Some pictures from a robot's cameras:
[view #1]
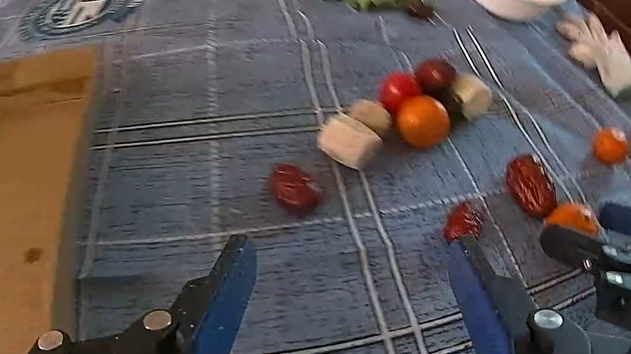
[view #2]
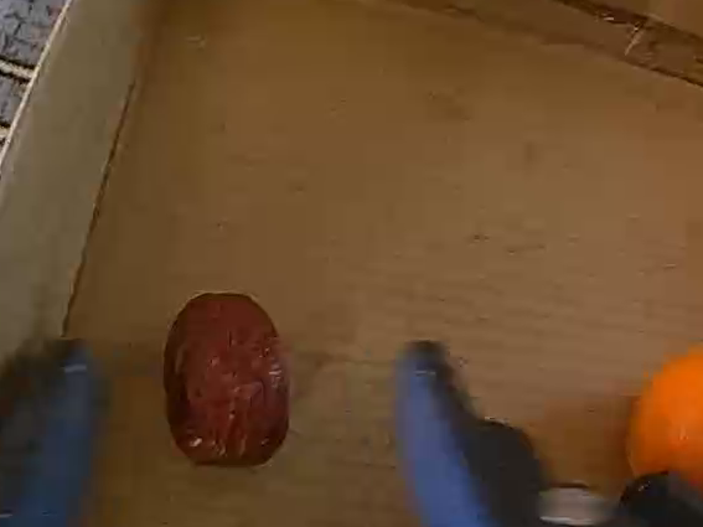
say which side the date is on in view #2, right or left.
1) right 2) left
2)
